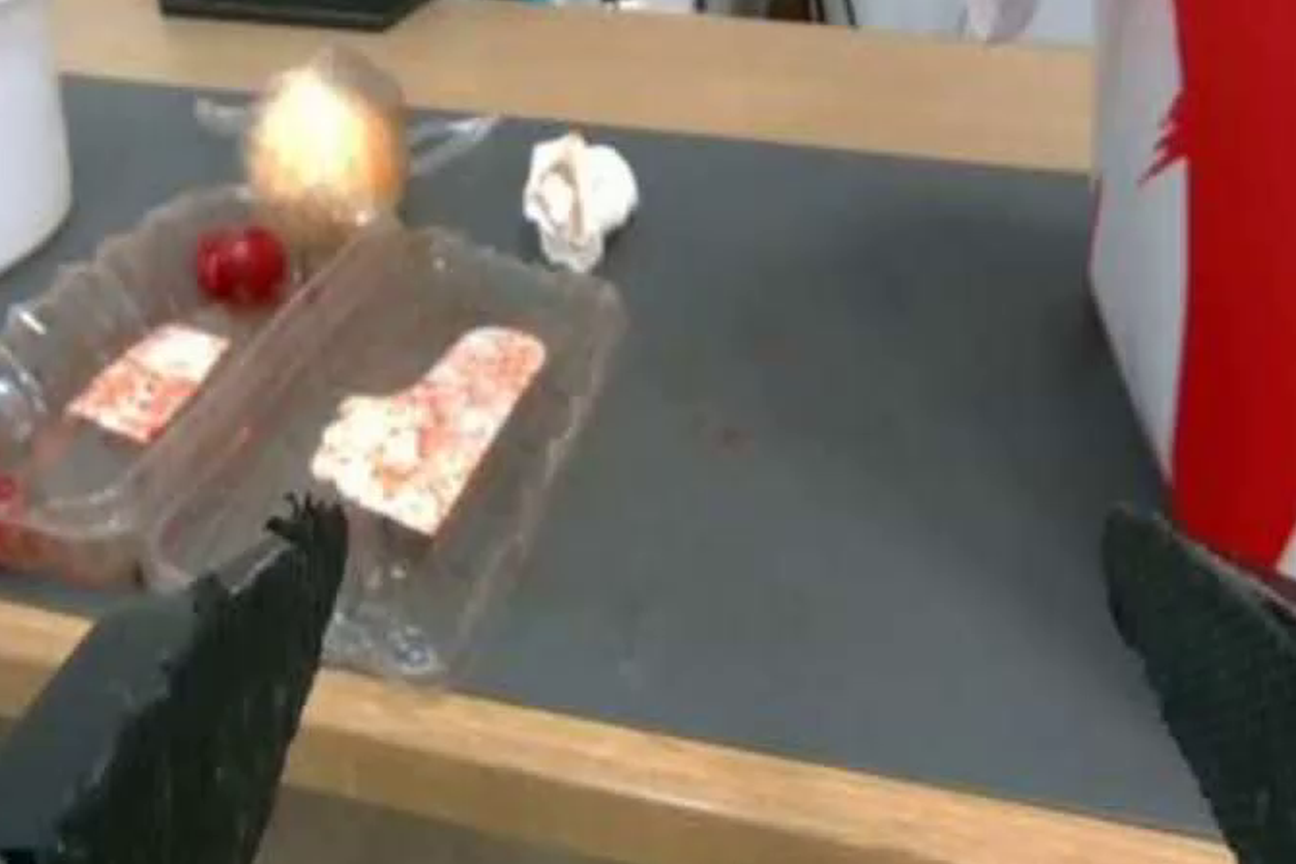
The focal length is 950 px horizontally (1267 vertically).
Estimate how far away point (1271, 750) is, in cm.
9.3
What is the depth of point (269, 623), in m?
0.106
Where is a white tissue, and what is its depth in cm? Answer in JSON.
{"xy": [581, 184], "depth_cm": 45.3}
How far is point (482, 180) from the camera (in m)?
0.545
